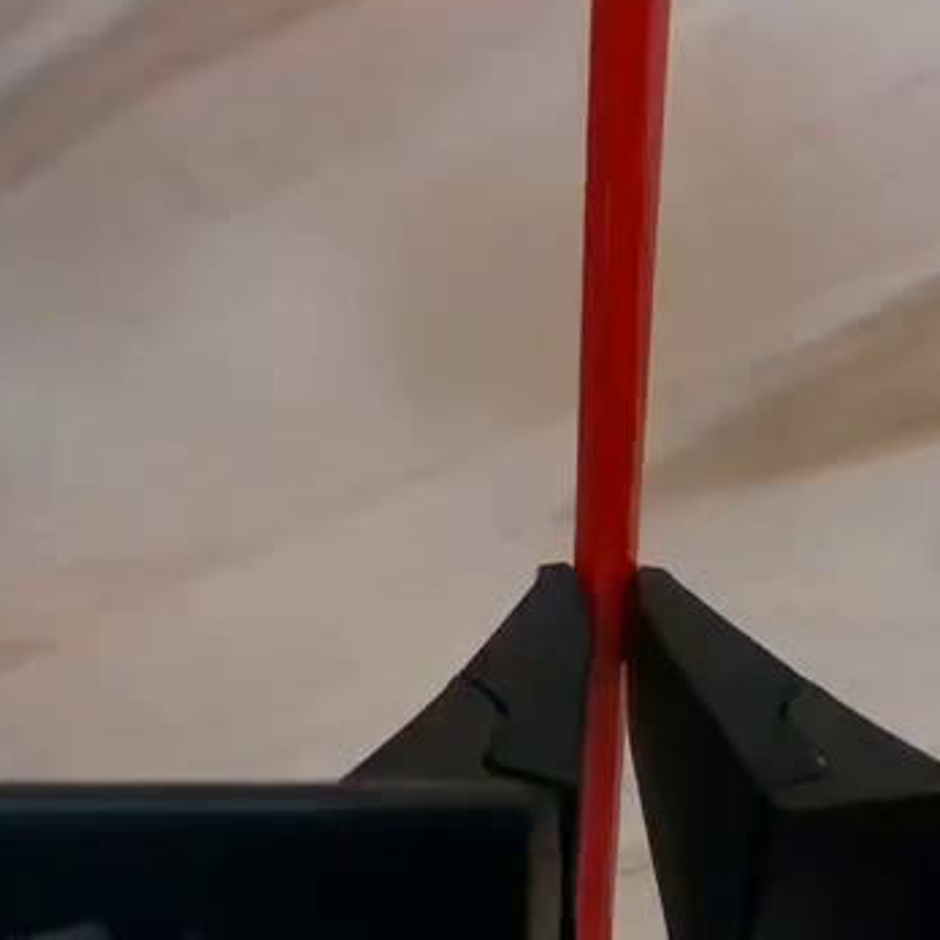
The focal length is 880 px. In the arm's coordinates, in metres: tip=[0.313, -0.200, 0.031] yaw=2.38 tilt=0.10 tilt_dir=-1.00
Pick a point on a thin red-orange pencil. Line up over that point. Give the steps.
Thin red-orange pencil: at (613, 264)
Going straight down, the gripper lands at: (625, 490)
Offset right in the image ≈ -0.003 m
Offset up in the image ≈ 0.043 m
Image right, in the arm's axes = (cos(yaw), sin(yaw)) = (cos(2.38), sin(2.38)) = (-0.724, 0.690)
Image up, in the arm's axes = (-sin(yaw), cos(yaw)) = (-0.690, -0.724)
Move = offset right × image right + offset up × image up = -0.003 × (-0.724, 0.690) + 0.043 × (-0.690, -0.724) = (-0.027, -0.033) m
Target = tip + move = (0.313, -0.200) + (-0.027, -0.033) = (0.286, -0.233) m
Distance to move = √((-0.027)² + (-0.033)²) = 0.043 m
Lined up before moving (within 0.02 m)? 0.043 ≥ 0.02, so no
